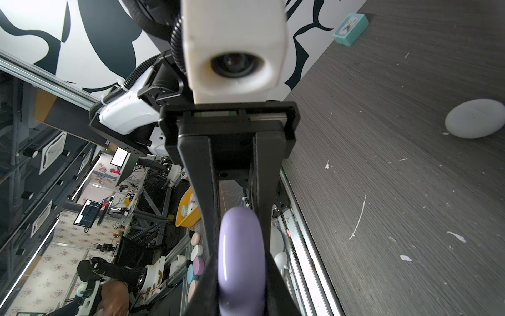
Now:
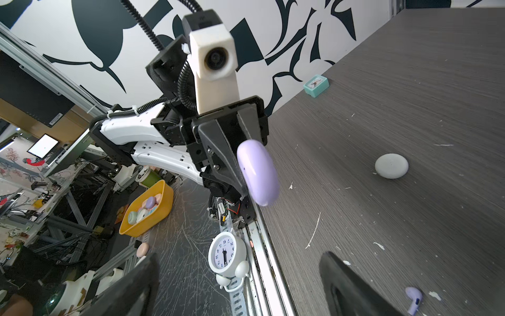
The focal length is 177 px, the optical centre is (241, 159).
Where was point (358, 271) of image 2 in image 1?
[424, 270]
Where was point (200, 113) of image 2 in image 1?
moved
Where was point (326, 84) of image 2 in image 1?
[363, 23]
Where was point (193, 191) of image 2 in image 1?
[229, 182]
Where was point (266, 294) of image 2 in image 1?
[307, 288]
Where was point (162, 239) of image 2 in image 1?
hidden
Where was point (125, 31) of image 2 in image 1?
[133, 43]
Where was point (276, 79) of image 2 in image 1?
[298, 38]
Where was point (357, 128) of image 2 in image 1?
[414, 73]
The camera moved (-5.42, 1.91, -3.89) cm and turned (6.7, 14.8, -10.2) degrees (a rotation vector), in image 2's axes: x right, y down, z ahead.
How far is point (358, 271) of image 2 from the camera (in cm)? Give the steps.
Same point in image 1: (424, 270)
Lens distortion: small, but non-square pixels can throw off triangulation
Depth: about 29.4 cm
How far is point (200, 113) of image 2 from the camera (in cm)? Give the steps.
Same point in image 1: it moved, so can't triangulate
Depth: about 20.2 cm
